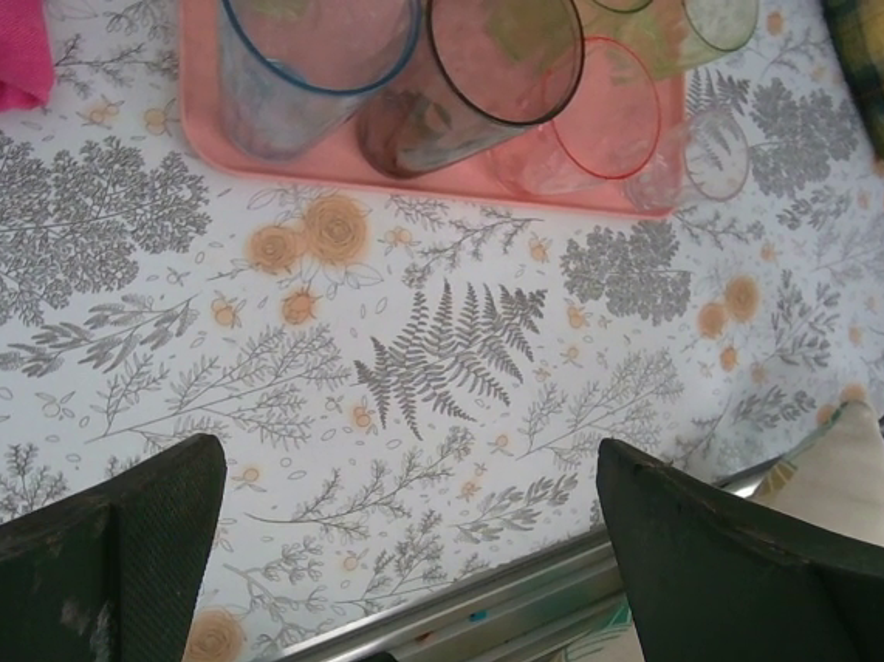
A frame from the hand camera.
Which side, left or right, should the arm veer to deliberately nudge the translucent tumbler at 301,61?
left

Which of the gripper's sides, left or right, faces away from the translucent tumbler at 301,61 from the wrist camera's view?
right

